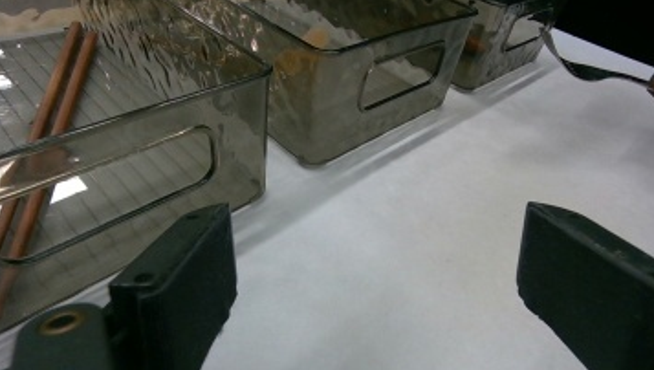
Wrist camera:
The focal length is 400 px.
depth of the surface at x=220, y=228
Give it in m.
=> 0.09
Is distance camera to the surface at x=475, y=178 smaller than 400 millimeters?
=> yes
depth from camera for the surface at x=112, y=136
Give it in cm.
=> 14
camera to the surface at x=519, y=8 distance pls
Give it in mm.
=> 321
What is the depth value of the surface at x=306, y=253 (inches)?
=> 8
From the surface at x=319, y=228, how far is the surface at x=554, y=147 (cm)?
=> 21
